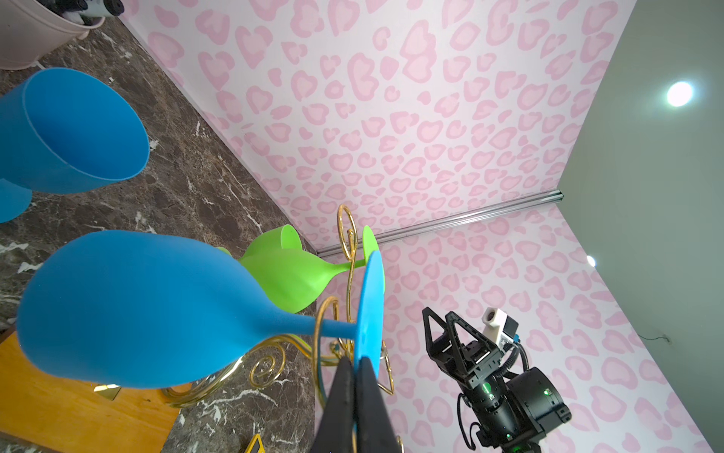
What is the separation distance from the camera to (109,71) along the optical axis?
39.2 cm

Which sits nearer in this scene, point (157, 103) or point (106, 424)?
point (106, 424)

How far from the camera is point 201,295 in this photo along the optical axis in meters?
0.122

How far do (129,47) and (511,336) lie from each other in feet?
2.648

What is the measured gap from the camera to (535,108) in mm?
685

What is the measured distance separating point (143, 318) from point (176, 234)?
39.5cm

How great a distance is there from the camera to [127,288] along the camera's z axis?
0.375 ft

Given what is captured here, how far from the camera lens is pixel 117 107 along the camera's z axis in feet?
0.764

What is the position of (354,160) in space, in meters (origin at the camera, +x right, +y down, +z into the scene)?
(0.002, -0.184, 0.762)

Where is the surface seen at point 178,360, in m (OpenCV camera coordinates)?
(-0.079, 0.057, 0.114)

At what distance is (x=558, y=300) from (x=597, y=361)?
0.534ft

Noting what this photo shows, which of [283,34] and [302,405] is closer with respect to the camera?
[283,34]

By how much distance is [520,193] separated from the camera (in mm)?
929

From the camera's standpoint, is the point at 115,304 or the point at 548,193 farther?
the point at 548,193

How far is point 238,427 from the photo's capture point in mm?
475

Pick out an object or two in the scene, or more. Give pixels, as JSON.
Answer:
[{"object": "matte blue wine glass", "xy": [137, 306]}]

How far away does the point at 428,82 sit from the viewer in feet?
1.991

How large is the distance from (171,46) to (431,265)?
36.63 inches
